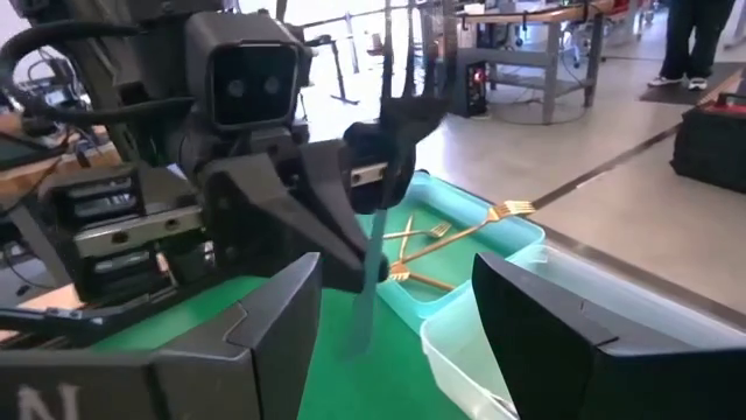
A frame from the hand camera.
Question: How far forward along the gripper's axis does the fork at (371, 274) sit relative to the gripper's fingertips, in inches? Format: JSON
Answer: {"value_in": 1.0}

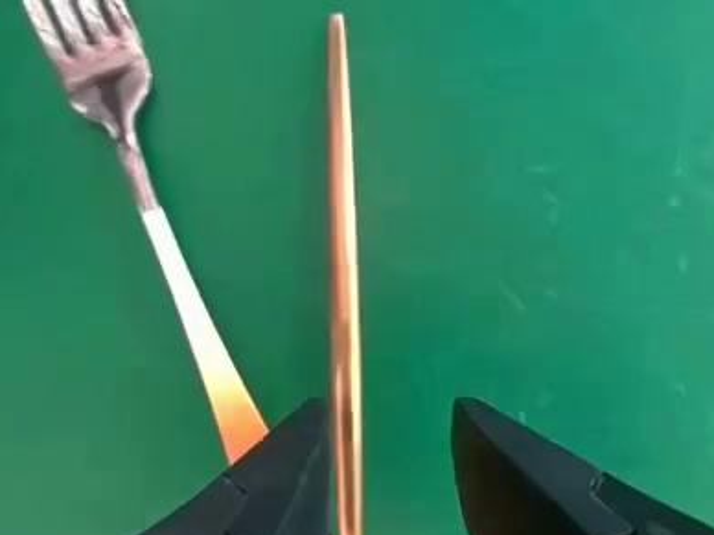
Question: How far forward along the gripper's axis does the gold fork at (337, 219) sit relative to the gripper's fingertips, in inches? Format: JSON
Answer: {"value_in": 1.5}

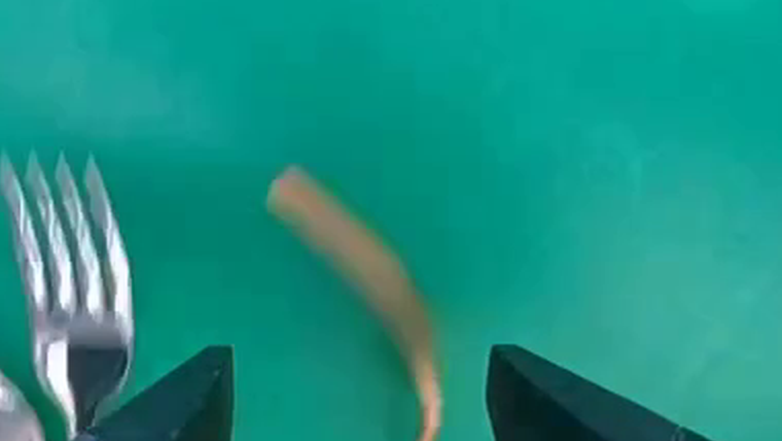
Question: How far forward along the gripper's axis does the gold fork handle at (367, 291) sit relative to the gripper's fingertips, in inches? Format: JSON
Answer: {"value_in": 1.3}

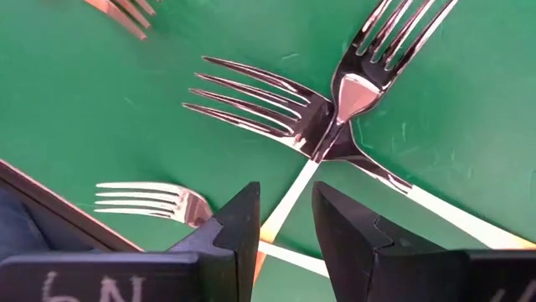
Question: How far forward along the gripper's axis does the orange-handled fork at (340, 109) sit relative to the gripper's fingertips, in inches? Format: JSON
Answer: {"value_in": 0.4}

